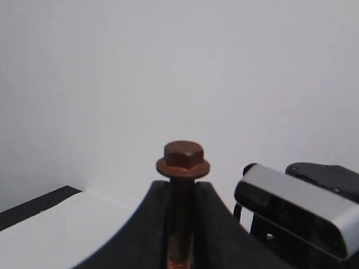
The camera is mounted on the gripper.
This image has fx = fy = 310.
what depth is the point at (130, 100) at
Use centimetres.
Around 80.9 centimetres

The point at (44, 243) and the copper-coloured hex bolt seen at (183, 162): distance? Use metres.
Around 0.632 metres

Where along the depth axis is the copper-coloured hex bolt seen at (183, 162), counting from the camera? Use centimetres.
Around 10.8 centimetres

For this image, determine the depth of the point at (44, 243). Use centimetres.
Around 63.9 centimetres

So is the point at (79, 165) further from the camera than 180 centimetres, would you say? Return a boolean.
False

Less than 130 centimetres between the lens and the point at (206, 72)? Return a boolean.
True

